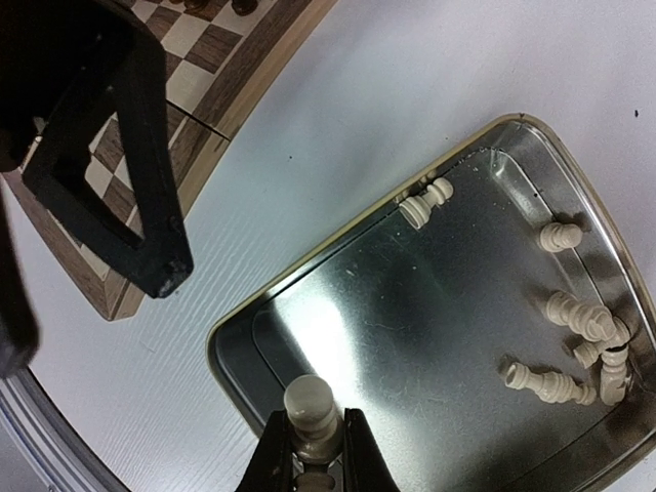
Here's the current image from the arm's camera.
the spot at pixel [200, 131] depth value = 18.6 cm
lens-to-spot at pixel [47, 192] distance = 8.9 cm
camera distance difference the spot at pixel [172, 407] vs the spot at pixel [383, 89] = 2.9 cm
